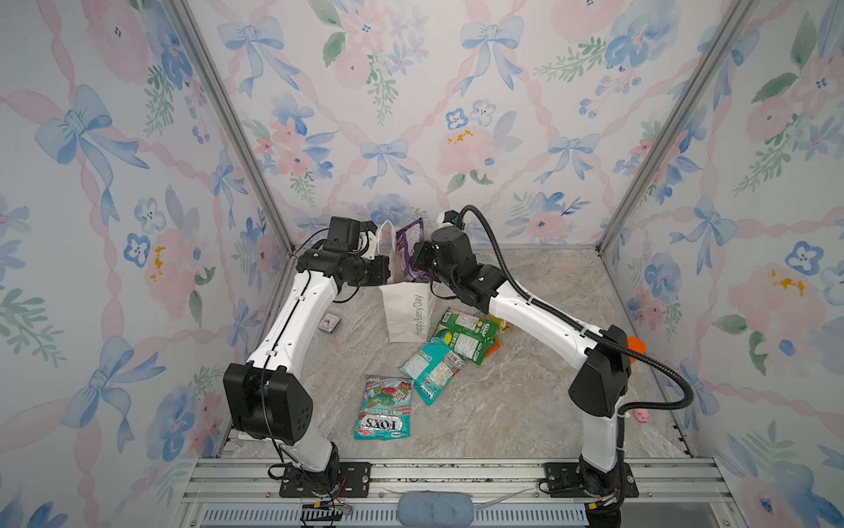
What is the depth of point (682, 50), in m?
0.778
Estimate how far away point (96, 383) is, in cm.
52.9
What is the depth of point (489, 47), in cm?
78.8
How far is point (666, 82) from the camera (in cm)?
83.6
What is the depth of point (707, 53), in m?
0.769
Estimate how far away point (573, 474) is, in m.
0.756
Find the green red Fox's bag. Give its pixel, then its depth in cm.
(386, 412), 83.1 cm
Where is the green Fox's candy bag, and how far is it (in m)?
(471, 335), 0.946 m
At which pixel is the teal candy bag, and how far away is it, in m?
(435, 367), 0.895 m
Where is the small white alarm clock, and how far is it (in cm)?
(330, 322), 99.8 cm
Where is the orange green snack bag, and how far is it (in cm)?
(497, 346), 95.3 cm
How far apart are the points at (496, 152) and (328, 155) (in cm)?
50.8
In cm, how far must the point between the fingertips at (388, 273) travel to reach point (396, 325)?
16.0
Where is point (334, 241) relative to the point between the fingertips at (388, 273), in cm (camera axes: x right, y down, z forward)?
-8.1, -5.6, -20.3
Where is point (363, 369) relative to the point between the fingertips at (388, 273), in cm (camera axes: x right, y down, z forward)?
-8.2, 27.1, 9.7
